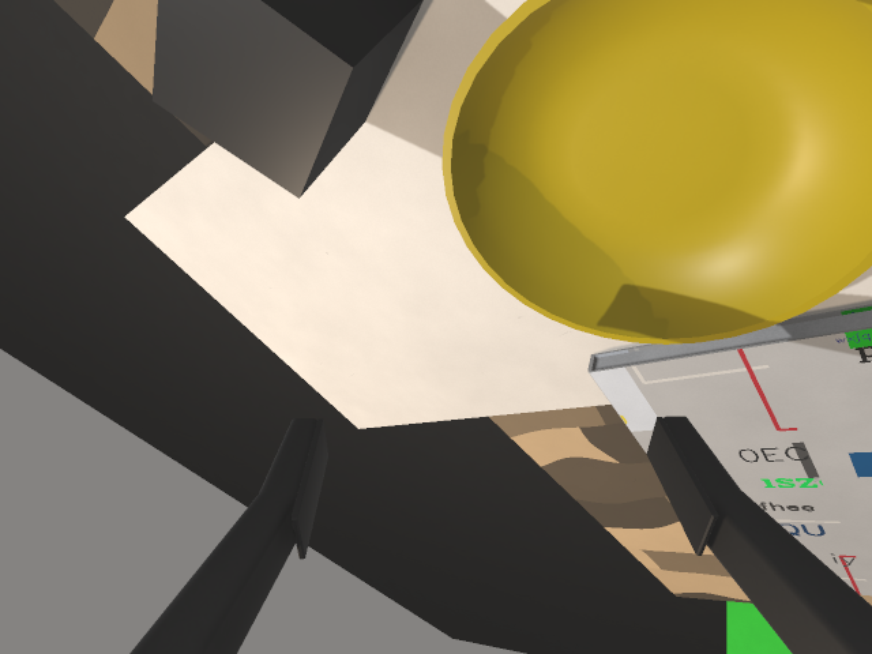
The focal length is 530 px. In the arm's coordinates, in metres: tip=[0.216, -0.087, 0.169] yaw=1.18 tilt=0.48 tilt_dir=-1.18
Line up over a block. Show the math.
Block: pixel (277, 75)
Going straight down, the gripper lands at: (557, 222)
Gap right in the picture ≈ -0.078 m
Gap up in the picture ≈ 0.062 m
Picture right, in the arm's axes = (cos(yaw), sin(yaw)) = (cos(1.18), sin(1.18)) = (0.381, 0.925)
Picture up, in the arm's axes = (-sin(yaw), cos(yaw)) = (-0.925, 0.381)
Move = gap right * picture right + gap up * picture up = -0.078 * (0.381, 0.925) + 0.062 * (-0.925, 0.381) = (-0.087, -0.049) m
Target = tip + move = (0.216, -0.087) + (-0.087, -0.049) = (0.129, -0.136) m
Length of the move = sqrt((-0.087)^2 + (-0.049)^2) = 0.100 m
Already lined up (within 0.02 m)? 0.100 >= 0.02, so no
